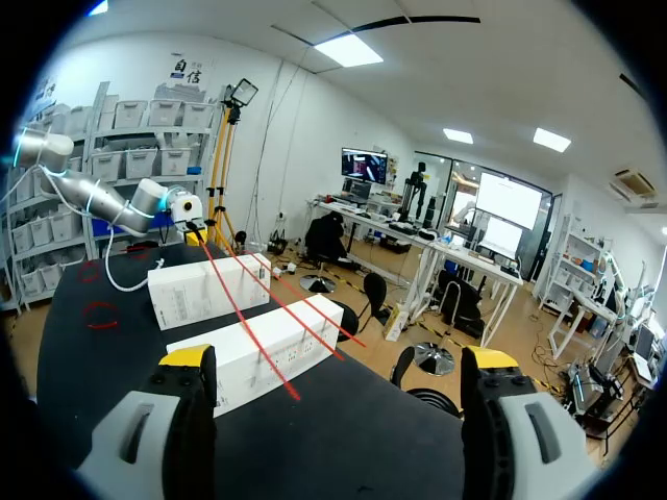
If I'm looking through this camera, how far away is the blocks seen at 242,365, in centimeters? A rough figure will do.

The blocks seen at 242,365 appears at a camera distance of 23 centimeters.

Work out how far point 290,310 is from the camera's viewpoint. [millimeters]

Point 290,310 sits 328 millimeters from the camera.

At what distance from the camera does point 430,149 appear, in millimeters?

Point 430,149 is at a depth of 5131 millimeters.

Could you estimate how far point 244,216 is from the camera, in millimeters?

Point 244,216 appears at a camera distance of 2572 millimeters.

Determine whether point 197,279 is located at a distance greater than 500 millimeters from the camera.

No

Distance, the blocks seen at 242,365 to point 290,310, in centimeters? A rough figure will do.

The blocks seen at 242,365 and point 290,310 are 12 centimeters apart.

